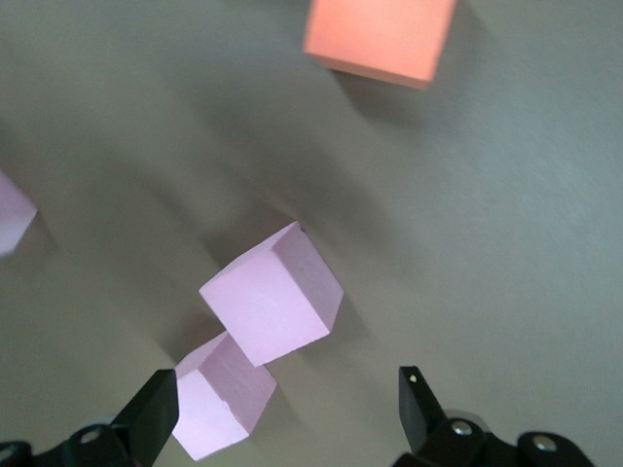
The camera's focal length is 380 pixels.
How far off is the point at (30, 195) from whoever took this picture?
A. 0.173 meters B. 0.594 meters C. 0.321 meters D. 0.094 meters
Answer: C
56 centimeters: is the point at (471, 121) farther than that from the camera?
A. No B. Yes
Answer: A
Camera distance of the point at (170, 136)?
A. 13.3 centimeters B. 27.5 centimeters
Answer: B
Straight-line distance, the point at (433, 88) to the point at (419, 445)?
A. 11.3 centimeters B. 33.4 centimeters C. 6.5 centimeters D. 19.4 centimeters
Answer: D
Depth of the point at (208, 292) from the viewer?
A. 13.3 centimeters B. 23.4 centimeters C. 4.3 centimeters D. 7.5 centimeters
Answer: B
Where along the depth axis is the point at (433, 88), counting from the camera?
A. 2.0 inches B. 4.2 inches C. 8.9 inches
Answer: C
